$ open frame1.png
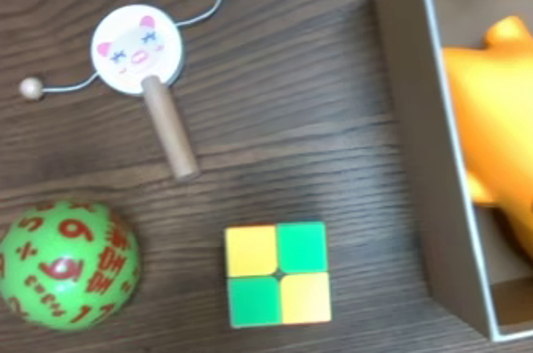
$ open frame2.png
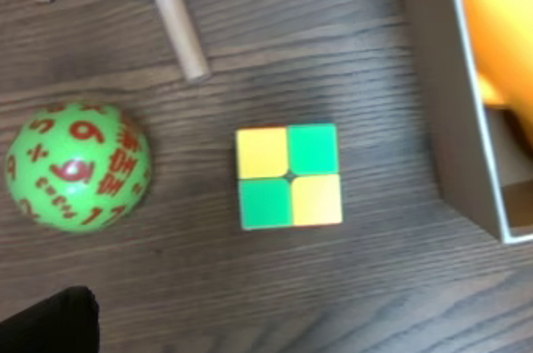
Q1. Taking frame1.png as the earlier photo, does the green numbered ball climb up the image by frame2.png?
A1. yes

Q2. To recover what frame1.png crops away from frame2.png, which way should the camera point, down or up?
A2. down

